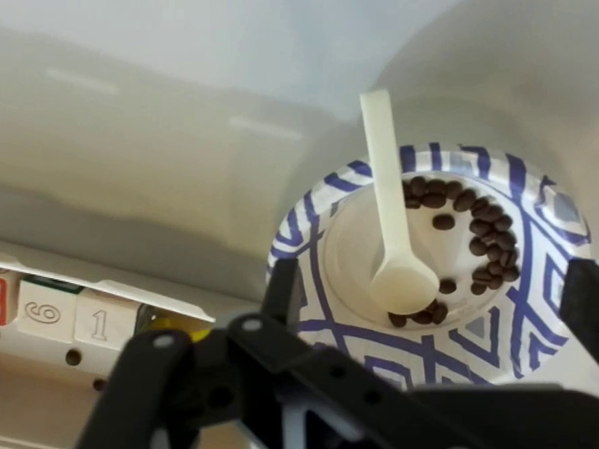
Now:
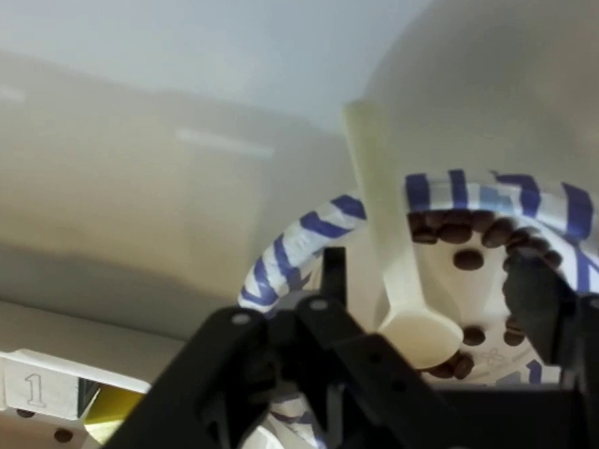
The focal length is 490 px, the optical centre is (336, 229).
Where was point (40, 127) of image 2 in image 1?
[126, 113]
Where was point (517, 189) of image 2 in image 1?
[475, 156]
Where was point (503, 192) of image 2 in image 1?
[465, 158]
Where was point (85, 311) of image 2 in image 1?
[137, 267]
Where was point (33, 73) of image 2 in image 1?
[128, 73]
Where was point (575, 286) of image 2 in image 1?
[522, 243]
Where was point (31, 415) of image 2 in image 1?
[79, 361]
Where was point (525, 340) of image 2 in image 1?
[487, 291]
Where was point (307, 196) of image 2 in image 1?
[323, 169]
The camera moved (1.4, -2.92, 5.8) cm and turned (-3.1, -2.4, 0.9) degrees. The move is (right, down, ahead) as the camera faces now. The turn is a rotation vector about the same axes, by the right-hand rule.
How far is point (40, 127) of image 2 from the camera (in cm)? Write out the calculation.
In image 1: (126, 113)
Lens distortion: small
Without the rotation = (126, 113) rotated by (3.1, 2.4, -0.9) degrees = (145, 90)
Parallax in x = 145 − 40 = 105 px
Pixels from centre = 145 − 336 = -191 px
Depth = (focal length × move right − pixels from centre × move ahead) / parallax = (490 × 1.4 − (-191) × 5.8) / 105 = (686 − (-1107.8)) / 105 = 1793.8 / 105 = 17.1 cm
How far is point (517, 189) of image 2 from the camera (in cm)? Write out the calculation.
In image 1: (475, 156)
Lens distortion: small
Without the rotation = (475, 156) rotated by (3.1, 2.4, -0.9) degrees = (498, 125)
Parallax in y = 125 − 189 = -64 px
Pixels from centre = 125 − 229 = -104 px
Depth = (focal length × move down − pixels from centre × move ahead) / parallax = (490 × (-2.92) − (-104) × 5.8) / (-64) = (-1430.8 − (-603.2)) / (-64) = -827.6 / (-64) = 12.9 cm
